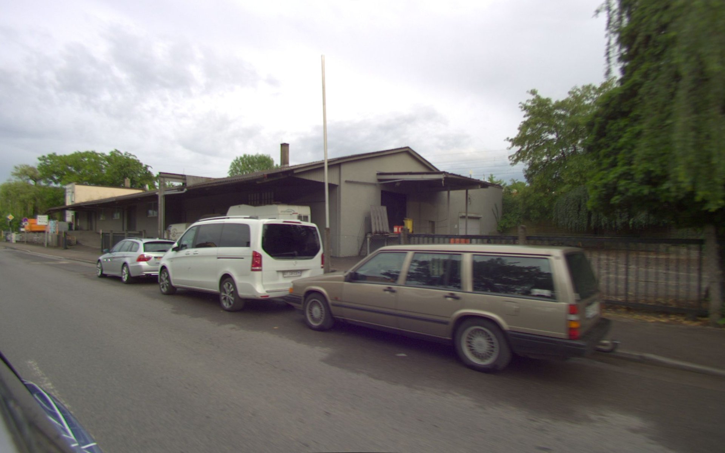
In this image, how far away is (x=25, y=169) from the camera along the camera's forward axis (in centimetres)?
6469

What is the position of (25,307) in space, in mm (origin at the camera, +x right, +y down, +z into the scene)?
(-6783, 1646, 7716)

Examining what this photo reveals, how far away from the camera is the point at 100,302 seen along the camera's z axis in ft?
27.8

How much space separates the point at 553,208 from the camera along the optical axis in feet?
109

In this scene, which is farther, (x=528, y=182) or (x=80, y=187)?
(x=80, y=187)

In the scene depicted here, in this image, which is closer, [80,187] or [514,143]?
[514,143]

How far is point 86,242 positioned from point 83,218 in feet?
44.5

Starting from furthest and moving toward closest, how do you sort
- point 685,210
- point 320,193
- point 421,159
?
point 421,159, point 320,193, point 685,210

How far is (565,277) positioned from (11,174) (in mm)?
87528

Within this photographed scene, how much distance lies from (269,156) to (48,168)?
136 ft

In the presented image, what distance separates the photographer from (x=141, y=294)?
9.83m

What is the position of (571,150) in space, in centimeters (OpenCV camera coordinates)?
(1906, -649, 3339)

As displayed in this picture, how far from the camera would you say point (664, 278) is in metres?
6.46

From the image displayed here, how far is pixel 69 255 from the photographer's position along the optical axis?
1123 inches

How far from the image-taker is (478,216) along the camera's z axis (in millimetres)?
32424

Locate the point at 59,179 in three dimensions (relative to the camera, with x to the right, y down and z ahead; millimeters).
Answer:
(-52208, -7854, 66195)

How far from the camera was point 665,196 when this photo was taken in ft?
18.7

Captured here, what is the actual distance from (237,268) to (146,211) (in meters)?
32.6

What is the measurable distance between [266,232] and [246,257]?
61 cm

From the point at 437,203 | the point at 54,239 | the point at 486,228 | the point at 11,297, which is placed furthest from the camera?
the point at 54,239

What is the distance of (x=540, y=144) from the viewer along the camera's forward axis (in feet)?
118

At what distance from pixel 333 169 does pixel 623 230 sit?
24.7 metres

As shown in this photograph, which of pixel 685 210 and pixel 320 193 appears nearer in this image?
pixel 685 210
